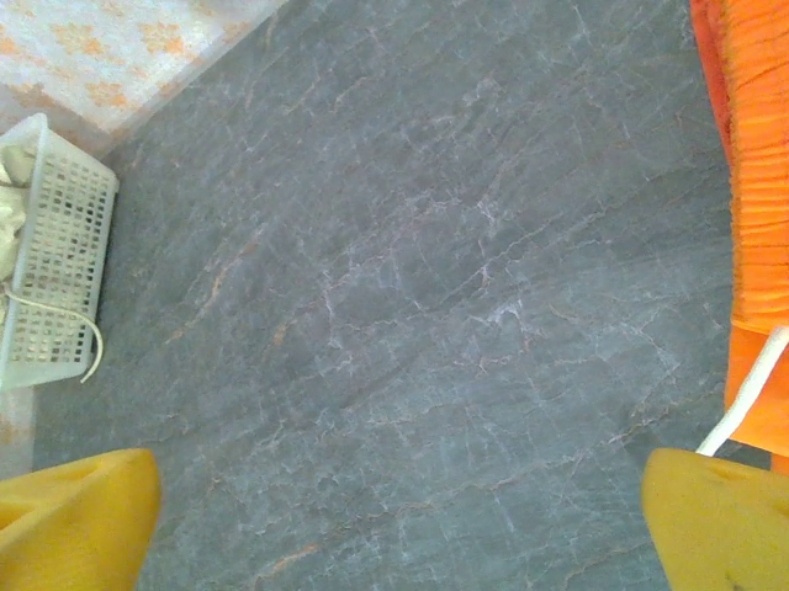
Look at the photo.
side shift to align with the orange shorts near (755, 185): 12.0 cm right.
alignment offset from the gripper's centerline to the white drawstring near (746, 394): 12.7 cm right and 3.8 cm down.
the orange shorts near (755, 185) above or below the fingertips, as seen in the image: Above.
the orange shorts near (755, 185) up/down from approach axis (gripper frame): 3.4 cm up.
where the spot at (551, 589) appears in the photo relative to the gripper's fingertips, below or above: Below.
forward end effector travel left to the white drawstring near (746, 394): 7.2 cm.
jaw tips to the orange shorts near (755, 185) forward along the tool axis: 9.3 cm.
